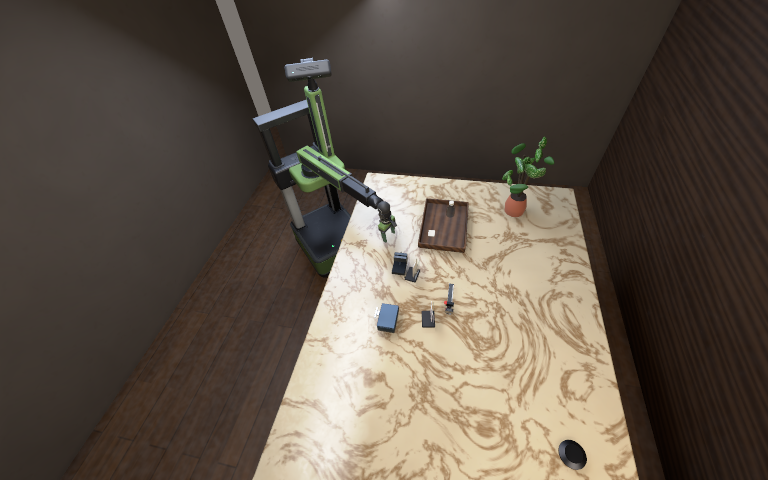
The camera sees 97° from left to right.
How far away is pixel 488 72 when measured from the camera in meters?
2.750

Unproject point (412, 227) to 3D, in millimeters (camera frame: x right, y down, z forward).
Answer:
(182, -80, 2162)

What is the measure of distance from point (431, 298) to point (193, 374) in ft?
5.946

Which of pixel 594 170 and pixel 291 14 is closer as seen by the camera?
pixel 291 14

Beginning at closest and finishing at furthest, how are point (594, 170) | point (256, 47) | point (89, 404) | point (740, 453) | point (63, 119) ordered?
point (740, 453), point (63, 119), point (89, 404), point (256, 47), point (594, 170)

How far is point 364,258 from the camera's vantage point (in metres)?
2.024

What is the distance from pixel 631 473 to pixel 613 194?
7.221ft

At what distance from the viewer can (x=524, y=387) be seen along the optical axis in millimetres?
1495

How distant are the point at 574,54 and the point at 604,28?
0.221 m

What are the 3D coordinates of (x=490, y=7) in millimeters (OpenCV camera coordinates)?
(761, -1661, 2419)

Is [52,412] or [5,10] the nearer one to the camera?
[5,10]

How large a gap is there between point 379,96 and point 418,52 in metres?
0.519

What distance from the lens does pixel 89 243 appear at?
6.685 feet

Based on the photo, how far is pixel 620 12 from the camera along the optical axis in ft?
7.520

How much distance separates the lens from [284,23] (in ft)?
9.144

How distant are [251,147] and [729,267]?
12.247 feet

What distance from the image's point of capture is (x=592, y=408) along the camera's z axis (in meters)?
1.423

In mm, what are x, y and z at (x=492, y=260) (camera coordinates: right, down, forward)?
(626, 118, 1953)

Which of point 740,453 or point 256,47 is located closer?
point 740,453

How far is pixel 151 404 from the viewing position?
2274 mm

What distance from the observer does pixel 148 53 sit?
227.4cm

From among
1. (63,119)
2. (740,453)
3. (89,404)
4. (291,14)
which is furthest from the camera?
(291,14)

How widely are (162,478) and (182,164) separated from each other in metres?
2.125
